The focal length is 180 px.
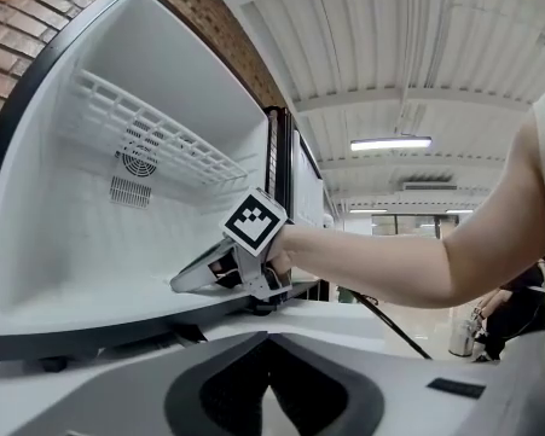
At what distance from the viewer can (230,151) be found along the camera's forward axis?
0.38m

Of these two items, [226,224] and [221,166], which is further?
[221,166]

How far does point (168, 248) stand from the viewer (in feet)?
1.11

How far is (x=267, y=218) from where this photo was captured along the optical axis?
0.24 meters

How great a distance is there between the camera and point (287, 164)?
355 millimetres

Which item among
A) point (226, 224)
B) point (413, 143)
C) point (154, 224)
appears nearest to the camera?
point (226, 224)

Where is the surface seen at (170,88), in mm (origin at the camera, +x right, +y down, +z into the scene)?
(-184, -250, 285)

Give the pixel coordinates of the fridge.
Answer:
(103, 218)

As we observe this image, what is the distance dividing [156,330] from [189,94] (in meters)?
0.40

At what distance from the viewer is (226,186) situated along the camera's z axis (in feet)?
1.22

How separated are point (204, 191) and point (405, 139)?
284.0cm

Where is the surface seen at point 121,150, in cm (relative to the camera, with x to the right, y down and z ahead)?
(-25.7, -12.6, 25.6)

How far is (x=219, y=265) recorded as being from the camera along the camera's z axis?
260mm

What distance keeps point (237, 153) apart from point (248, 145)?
0.093ft

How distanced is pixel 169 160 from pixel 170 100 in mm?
127

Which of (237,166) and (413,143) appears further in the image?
(413,143)

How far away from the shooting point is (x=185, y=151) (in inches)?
11.37

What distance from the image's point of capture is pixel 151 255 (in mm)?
307
